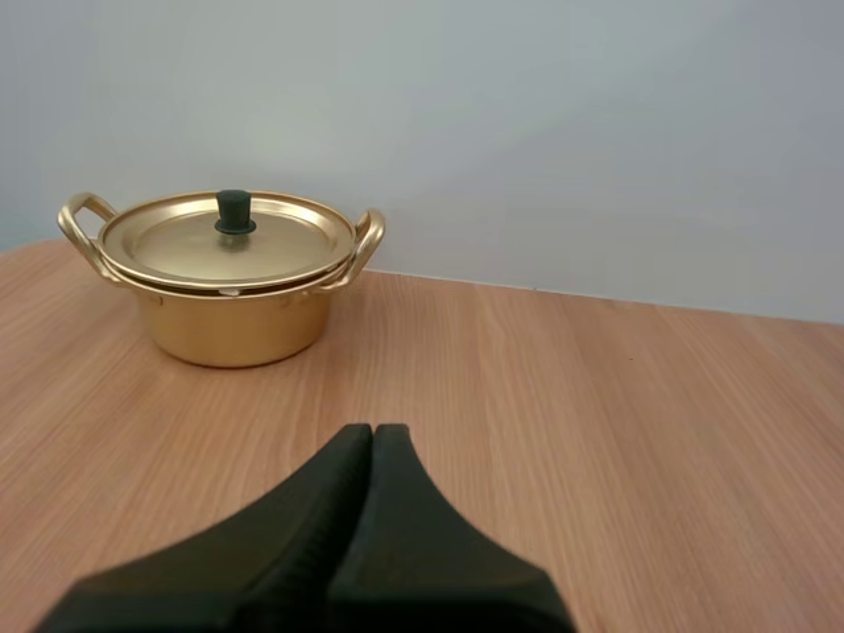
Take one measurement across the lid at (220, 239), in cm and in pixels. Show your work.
Actual size: about 16.8 cm
Edge pixels: (100, 242), (354, 236)
Size in the image = sqrt((354 - 100)^2 + (242 - 236)^2) = 254 px
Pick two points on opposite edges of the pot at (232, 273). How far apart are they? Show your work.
Actual size: about 12.1 cm
Edge pixels: (221, 191), (221, 365)
Size in the image = 365 - 191 = 174 px
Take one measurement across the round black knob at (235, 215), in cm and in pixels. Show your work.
Actual size: about 3.1 cm
Edge pixels: (235, 190), (235, 234)
Size in the image = 234 - 190 = 44 px
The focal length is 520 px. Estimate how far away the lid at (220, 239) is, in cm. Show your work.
Distance from the camera = focal length * actual size / size in the image = 520 * 16.8 / 254 = 34.4 cm
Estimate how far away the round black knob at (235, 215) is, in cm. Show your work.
Distance from the camera = focal length * actual size / size in the image = 520 * 3.1 / 44 = 36.6 cm
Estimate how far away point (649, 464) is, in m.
0.320
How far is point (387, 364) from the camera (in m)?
0.377
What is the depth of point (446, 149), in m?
0.441
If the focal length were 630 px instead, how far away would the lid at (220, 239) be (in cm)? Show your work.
Distance from the camera = focal length * actual size / size in the image = 630 * 16.8 / 254 = 41.7 cm
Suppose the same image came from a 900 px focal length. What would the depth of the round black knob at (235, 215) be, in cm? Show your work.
Distance from the camera = focal length * actual size / size in the image = 900 * 3.1 / 44 = 63.4 cm
